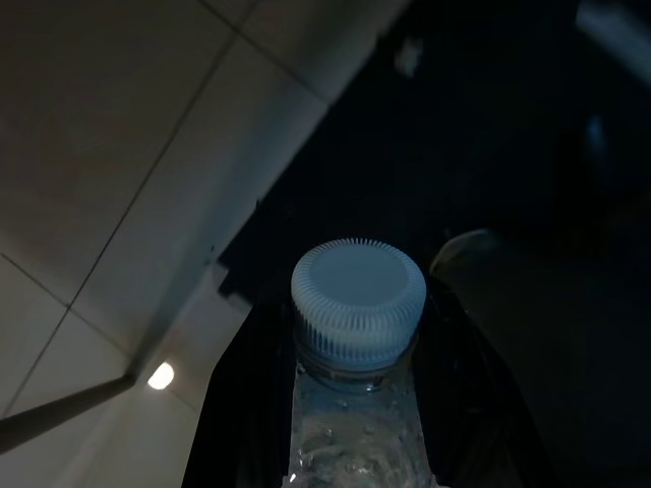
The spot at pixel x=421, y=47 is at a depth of 51.1 centimeters.
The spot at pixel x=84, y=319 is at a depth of 76.8 centimeters.
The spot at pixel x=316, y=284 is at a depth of 8.2 centimeters.
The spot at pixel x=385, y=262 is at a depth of 9.3 centimeters.
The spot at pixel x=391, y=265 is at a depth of 9.2 centimeters.
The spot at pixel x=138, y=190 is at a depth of 70.4 centimeters.
